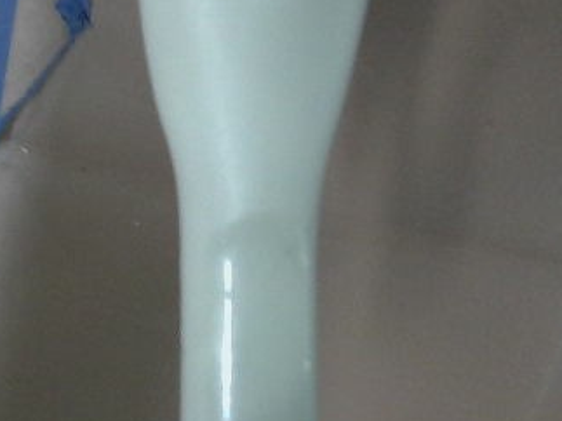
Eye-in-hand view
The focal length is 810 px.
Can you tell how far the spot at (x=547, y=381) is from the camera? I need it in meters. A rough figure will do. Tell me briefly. The spot at (x=547, y=381) is at a depth of 0.34 meters.
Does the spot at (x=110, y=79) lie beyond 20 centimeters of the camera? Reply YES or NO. YES.
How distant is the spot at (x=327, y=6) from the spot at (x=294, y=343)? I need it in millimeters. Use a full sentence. The direct distance between the spot at (x=294, y=343) and the spot at (x=327, y=6) works out to 55 millimeters.
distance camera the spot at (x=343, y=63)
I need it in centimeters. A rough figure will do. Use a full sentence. In this image, the depth of the spot at (x=343, y=63) is roughly 13 centimeters.
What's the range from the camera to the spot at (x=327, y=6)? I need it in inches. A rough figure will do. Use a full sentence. From the lens, the spot at (x=327, y=6) is about 5 inches away.
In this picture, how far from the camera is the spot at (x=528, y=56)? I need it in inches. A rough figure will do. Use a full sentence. Along the camera's viewing axis, the spot at (x=528, y=56) is 12 inches out.
